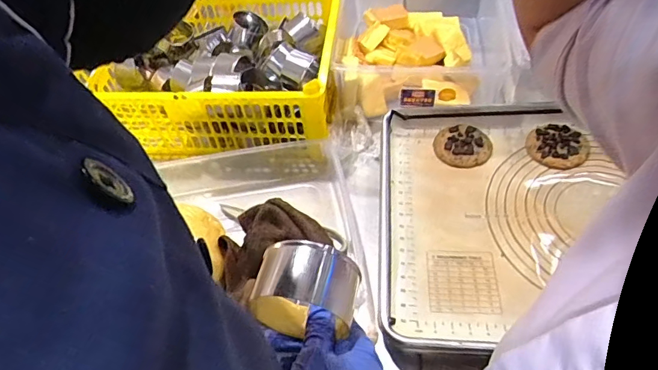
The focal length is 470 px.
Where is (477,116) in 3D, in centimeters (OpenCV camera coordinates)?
(24.6, -11.4, 77.3)

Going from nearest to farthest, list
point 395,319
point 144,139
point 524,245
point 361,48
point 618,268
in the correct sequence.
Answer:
point 618,268, point 395,319, point 524,245, point 144,139, point 361,48

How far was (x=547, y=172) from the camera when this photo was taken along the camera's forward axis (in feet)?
2.292

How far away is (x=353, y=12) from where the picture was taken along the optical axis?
3.339 feet

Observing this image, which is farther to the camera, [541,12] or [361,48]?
[361,48]

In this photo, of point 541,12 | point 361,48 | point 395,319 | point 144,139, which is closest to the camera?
point 541,12

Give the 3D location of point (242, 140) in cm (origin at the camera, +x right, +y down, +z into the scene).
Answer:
(-14.4, -7.4, 77.5)

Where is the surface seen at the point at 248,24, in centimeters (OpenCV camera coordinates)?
(-16.2, -32.3, 93.5)

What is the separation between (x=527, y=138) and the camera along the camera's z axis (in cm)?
74.5

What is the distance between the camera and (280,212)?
0.627 m

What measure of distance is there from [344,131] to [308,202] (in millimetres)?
144

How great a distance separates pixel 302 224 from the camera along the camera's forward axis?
62.6 centimetres

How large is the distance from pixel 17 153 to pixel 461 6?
1.028 metres

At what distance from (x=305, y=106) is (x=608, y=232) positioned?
48.7 centimetres

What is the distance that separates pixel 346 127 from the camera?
79.8 centimetres

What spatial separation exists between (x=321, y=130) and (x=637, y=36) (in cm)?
49.2

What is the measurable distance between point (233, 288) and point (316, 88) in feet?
0.988

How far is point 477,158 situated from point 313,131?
0.257 metres

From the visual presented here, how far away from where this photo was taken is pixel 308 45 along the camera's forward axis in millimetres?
780

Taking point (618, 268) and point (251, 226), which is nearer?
point (618, 268)

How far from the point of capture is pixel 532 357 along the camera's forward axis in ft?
0.880

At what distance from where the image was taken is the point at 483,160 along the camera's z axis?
71.9cm

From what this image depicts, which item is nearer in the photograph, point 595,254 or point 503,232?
point 595,254
